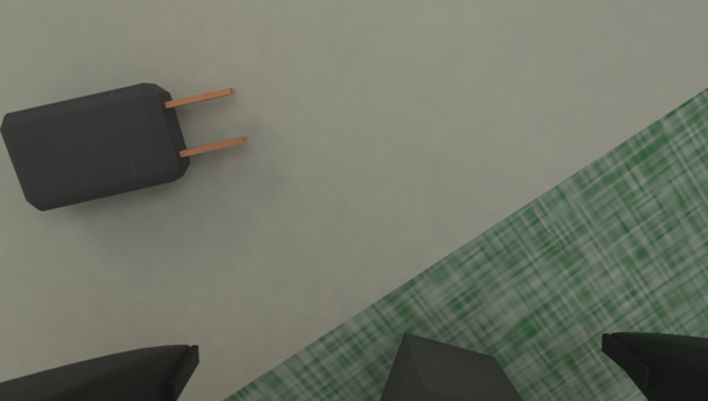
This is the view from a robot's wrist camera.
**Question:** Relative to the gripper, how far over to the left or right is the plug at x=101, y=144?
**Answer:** left by 7.5cm

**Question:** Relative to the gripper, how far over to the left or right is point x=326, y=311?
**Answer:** left by 2.1cm

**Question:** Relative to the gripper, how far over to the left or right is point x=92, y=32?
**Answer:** left by 8.2cm

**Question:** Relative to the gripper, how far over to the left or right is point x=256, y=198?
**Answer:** left by 4.1cm

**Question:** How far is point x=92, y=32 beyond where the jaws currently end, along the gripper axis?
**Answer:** 1.2cm

